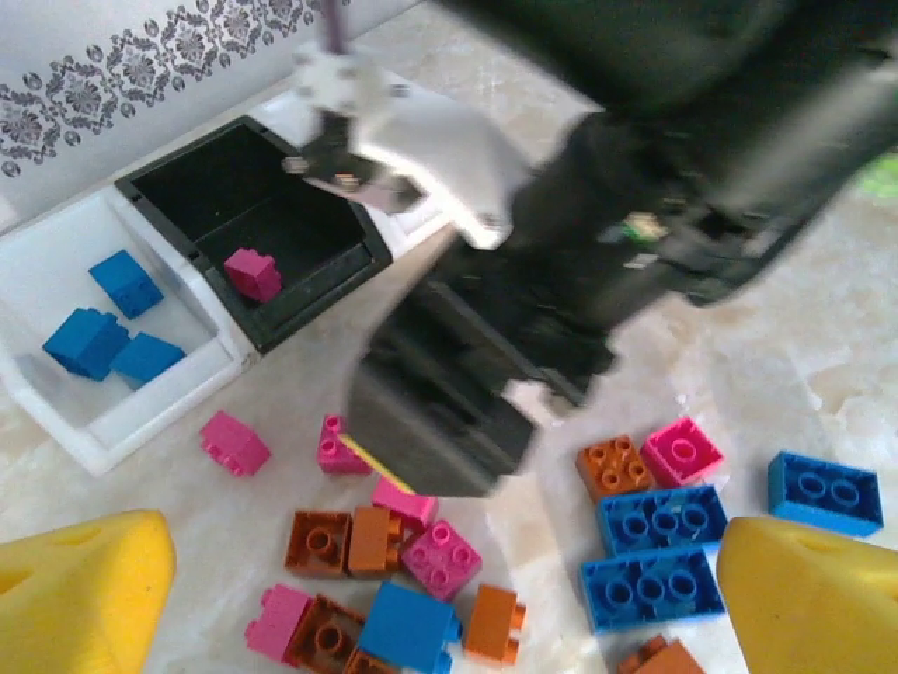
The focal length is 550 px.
Prompt: If the orange-brown brick at (x=612, y=469) is tapped gently on its right side as the camera sees it, so it shifts a bit, are the orange brick at (x=375, y=541) and the orange-brown brick at (x=612, y=469) further apart or closer together afterwards?
Response: closer together

Prompt: For a grab at the centre of this view, which way would the grab be too far relative to the orange-brown brick at (x=612, y=469), right or left?
Response: left

